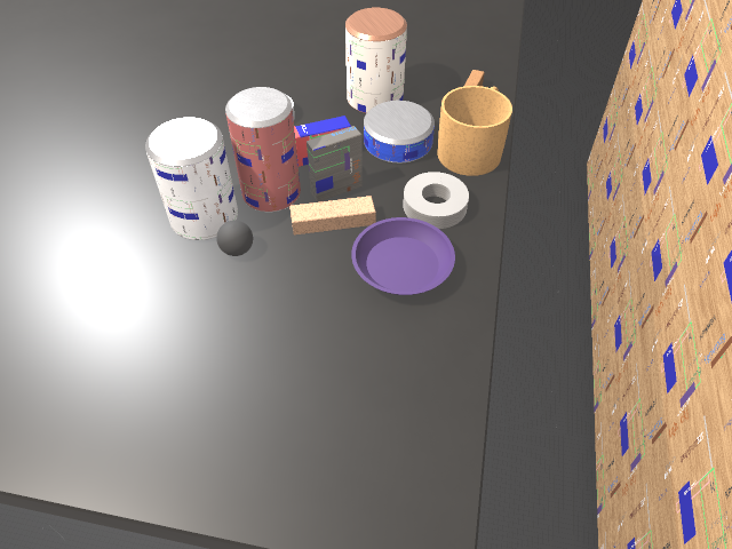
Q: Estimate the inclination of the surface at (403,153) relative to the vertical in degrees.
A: 0°
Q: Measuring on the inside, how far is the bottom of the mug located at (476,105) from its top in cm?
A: 6.7 centimeters
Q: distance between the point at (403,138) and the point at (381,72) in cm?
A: 9.8 centimeters
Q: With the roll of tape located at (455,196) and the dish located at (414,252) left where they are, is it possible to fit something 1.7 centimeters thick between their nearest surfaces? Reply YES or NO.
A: NO
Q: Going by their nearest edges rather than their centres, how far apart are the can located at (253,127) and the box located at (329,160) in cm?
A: 1.1 centimeters
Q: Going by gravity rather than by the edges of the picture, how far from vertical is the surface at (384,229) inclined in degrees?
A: 39°
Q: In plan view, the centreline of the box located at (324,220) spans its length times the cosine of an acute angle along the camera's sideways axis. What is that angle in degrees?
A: 10°
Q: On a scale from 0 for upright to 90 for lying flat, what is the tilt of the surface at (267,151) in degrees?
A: 0°
